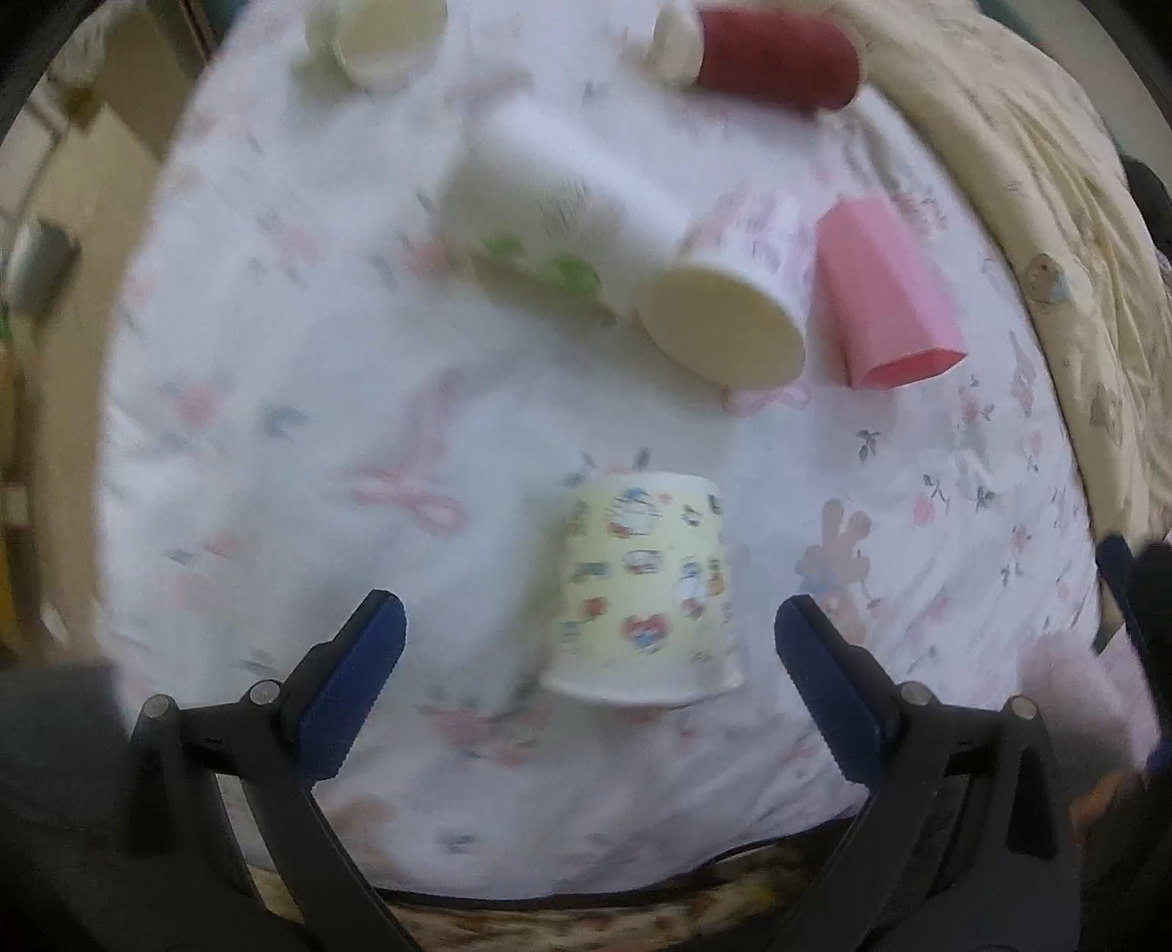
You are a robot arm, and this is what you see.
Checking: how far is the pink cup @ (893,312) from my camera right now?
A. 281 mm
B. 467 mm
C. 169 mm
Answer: C
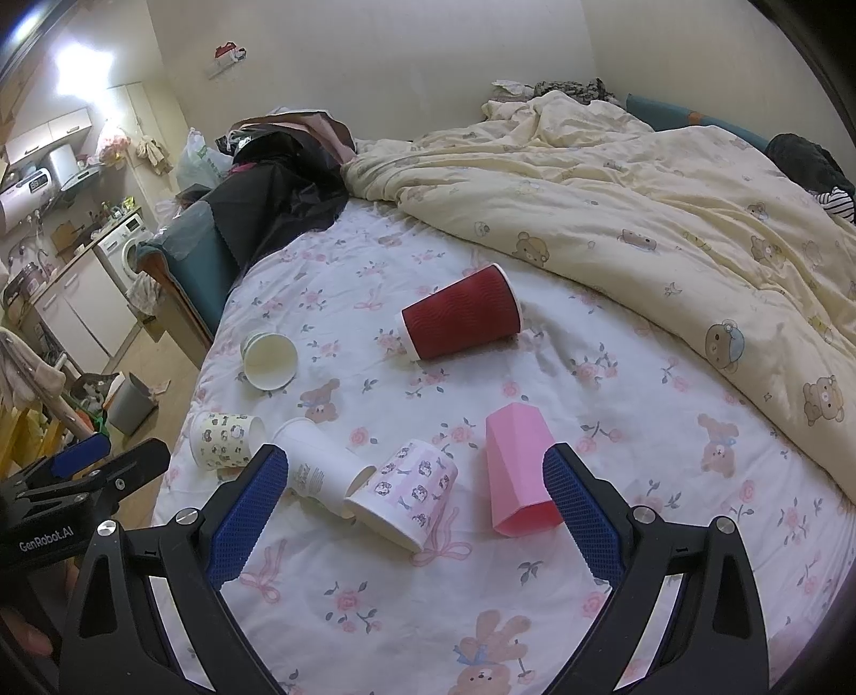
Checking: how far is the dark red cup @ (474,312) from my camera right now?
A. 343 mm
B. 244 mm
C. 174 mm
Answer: A
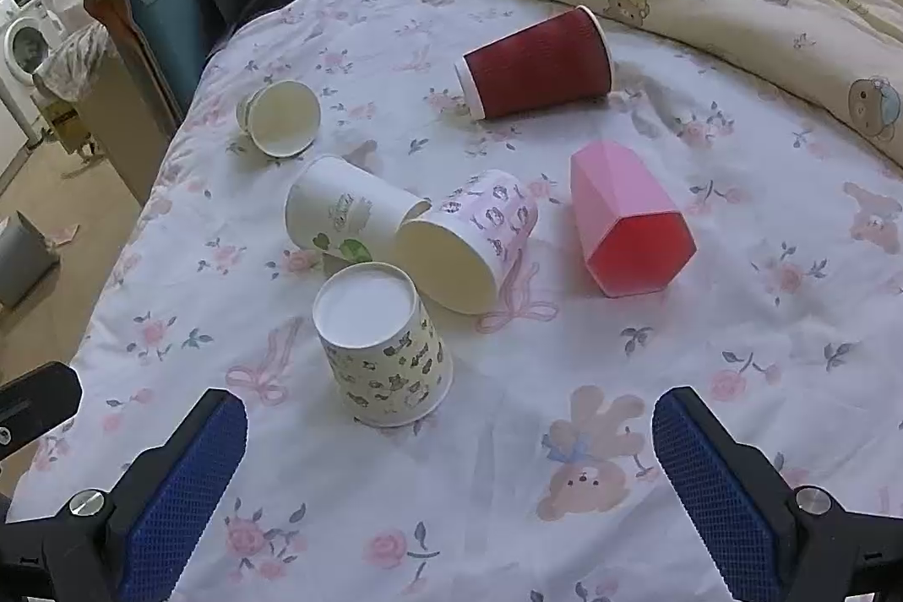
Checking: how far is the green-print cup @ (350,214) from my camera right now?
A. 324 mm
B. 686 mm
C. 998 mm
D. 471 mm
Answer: A
